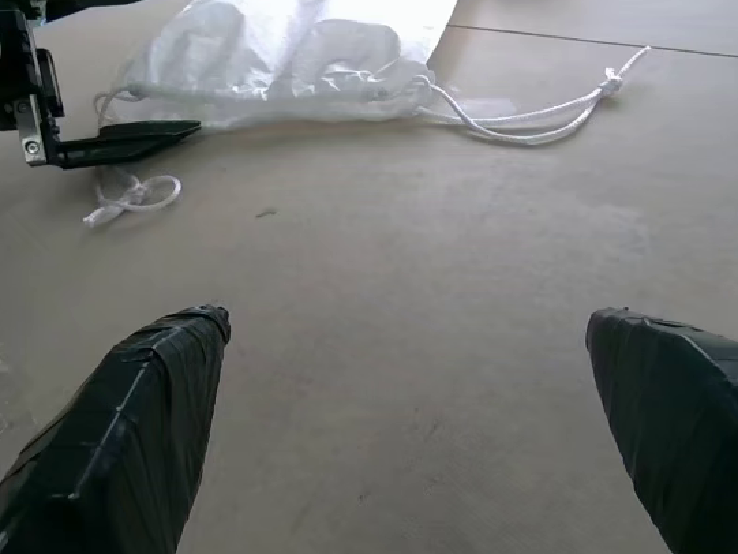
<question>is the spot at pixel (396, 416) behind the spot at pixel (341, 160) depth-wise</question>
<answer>No.</answer>
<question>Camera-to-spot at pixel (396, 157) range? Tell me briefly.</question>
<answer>It's 10.3 inches away.</answer>
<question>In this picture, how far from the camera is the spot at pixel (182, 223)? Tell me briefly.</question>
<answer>Approximately 9.8 inches.</answer>
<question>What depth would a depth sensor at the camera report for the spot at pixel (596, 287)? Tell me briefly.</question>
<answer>7.2 inches or so.</answer>
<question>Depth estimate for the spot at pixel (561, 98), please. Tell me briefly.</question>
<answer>The depth is 10.6 inches.</answer>
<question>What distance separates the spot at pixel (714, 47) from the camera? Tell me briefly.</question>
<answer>Looks like 10.8 inches.</answer>
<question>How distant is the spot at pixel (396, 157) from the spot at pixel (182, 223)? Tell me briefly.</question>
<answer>Around 4.2 inches.</answer>
